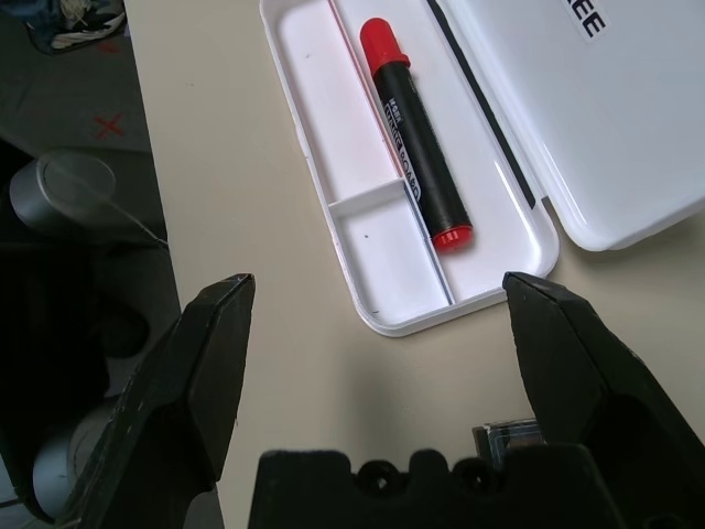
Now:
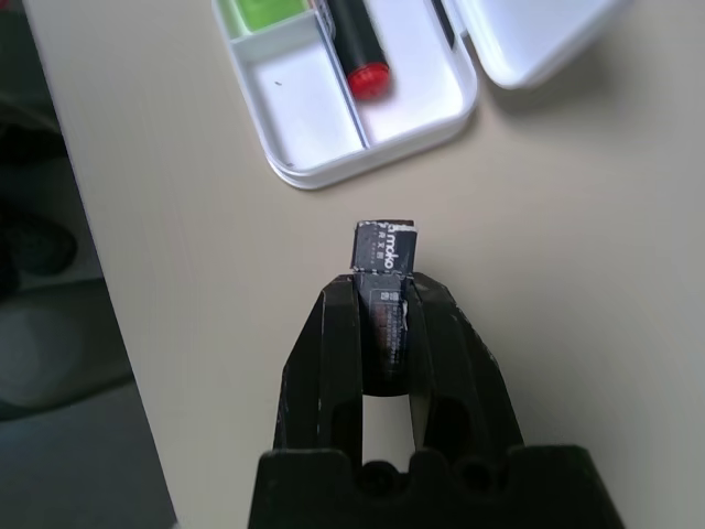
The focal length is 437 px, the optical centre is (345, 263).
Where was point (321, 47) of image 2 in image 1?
[406, 204]
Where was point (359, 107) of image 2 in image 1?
[442, 259]
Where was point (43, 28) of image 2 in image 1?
[168, 187]
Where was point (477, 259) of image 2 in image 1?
hidden
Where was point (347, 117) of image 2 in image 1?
[431, 269]
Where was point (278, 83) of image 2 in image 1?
[366, 236]
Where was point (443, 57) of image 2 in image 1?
[522, 214]
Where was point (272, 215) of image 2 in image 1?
[359, 359]
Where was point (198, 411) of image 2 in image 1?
out of view
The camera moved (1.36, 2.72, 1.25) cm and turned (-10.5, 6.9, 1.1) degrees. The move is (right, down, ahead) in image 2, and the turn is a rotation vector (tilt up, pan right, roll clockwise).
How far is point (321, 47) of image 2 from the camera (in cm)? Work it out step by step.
Same point in image 1: (406, 204)
Lens distortion: small
Corrected for the turn = (406, 204) rotated by (10.5, -6.9, -1.1) degrees = (352, 120)
Parallax in y = 120 - 47 = 73 px
Pixels from centre = 120 - 263 = -143 px
Depth = (focal length * move down - pixels from centre * move ahead) / parallax = (437 * 2.72 - (-143) * 1.25) / 73 = (1188.64 - (-178.75)) / 73 = 1367.39 / 73 = 18.7 cm
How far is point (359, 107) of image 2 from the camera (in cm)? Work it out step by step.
Same point in image 1: (442, 259)
Lens distortion: small
Corrected for the turn = (442, 259) rotated by (10.5, -6.9, -1.1) degrees = (388, 177)
Parallax in y = 177 - 107 = 70 px
Pixels from centre = 177 - 263 = -86 px
Depth = (focal length * move down - pixels from centre * move ahead) / parallax = (437 * 2.72 - (-86) * 1.25) / 70 = (1188.64 - (-107.5)) / 70 = 1296.14 / 70 = 18.5 cm
